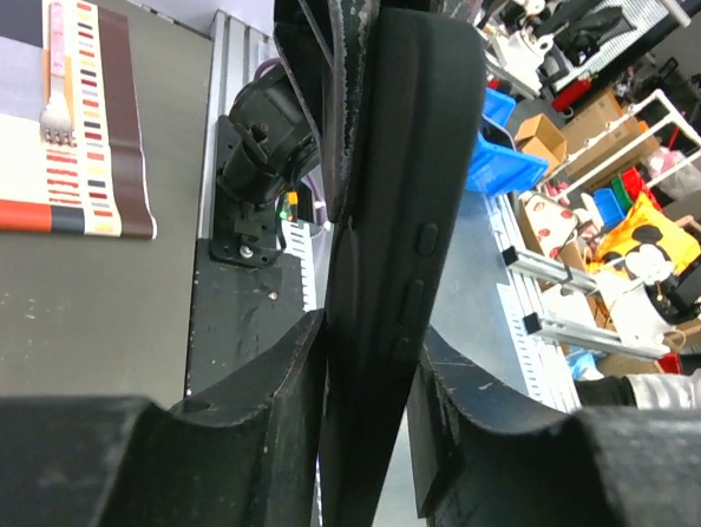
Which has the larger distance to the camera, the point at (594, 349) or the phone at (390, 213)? The point at (594, 349)
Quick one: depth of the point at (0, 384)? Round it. 1 ft
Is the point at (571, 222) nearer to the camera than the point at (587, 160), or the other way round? The point at (571, 222)
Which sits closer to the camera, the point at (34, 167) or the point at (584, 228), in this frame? The point at (34, 167)
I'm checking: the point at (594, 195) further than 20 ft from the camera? No
